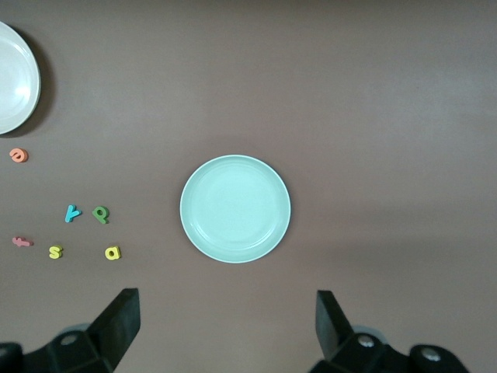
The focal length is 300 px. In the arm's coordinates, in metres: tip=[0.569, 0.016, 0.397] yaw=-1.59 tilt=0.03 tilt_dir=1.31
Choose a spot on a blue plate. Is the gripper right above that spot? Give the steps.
Blue plate: at (235, 198)
Where the gripper would land: (248, 196)
Gap right in the picture ~ -0.023 m
Gap up in the picture ~ -0.003 m
Picture right, in the arm's axes = (cos(yaw), sin(yaw)) = (cos(-1.59), sin(-1.59)) = (-0.019, -1.000)
Picture up, in the arm's axes = (-sin(yaw), cos(yaw)) = (1.000, -0.019)
Move = gap right * picture right + gap up * picture up = -0.023 * (-0.019, -1.000) + (-0.003) * (1.000, -0.019) = (-0.003, 0.023) m
Target = tip + move = (0.569, 0.016) + (-0.003, 0.023) = (0.566, 0.039) m
Length of the move = sqrt((-0.003)**2 + 0.023**2) = 0.023 m
Lined up (within 0.02 m)? 0.023 >= 0.02, so no
